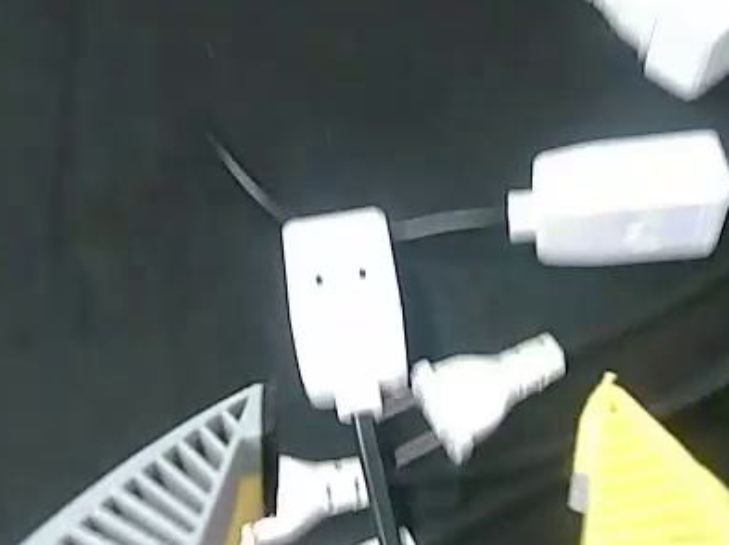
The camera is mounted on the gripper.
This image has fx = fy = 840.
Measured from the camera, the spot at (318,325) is 22 cm away.
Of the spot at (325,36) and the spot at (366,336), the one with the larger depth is the spot at (325,36).
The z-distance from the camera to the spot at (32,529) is 22 cm.
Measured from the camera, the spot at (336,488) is 21 cm away.
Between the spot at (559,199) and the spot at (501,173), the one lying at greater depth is the spot at (501,173).
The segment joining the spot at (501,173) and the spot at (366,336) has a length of 8 cm.
